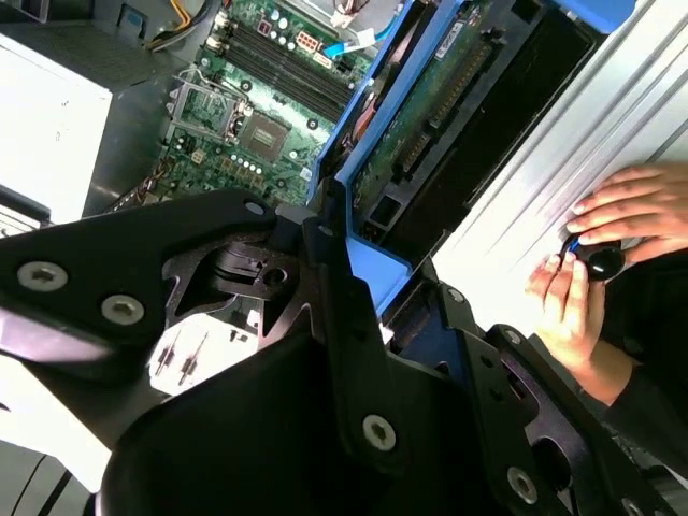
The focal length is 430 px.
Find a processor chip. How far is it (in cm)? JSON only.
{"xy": [263, 137], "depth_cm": 44.4}
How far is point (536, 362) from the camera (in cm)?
11.4
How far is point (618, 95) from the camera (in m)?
0.42
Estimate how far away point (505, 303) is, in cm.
55.9
